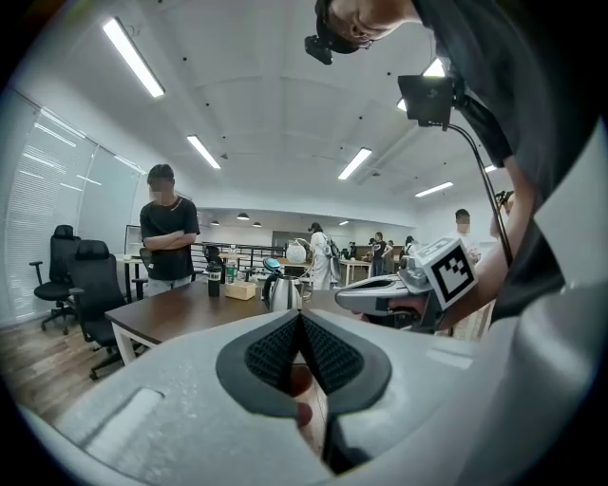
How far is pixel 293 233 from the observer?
18.908 ft

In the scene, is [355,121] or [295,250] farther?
[355,121]

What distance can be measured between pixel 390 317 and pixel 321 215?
4489mm

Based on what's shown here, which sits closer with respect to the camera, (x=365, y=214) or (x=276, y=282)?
(x=276, y=282)

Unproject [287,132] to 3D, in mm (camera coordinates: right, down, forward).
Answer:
(-346, -2610, 2919)

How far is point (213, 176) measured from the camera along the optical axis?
12.995 ft

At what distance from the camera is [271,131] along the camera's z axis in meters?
2.90

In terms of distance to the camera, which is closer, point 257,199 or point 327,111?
point 327,111

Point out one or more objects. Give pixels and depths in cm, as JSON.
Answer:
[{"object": "person", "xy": [169, 238], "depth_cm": 87.3}, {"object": "kettle", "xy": [283, 295], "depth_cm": 58.9}]

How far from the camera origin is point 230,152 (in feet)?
11.73

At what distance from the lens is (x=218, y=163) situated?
2.82 m

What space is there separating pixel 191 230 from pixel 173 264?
33.8cm

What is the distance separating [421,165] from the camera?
117.79 inches

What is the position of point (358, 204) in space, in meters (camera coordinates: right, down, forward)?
(1.934, -1.266, 4.611)

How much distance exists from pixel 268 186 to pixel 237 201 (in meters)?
1.05

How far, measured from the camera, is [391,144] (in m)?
2.73

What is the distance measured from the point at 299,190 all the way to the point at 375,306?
4515mm

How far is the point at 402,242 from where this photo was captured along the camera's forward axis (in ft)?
18.33
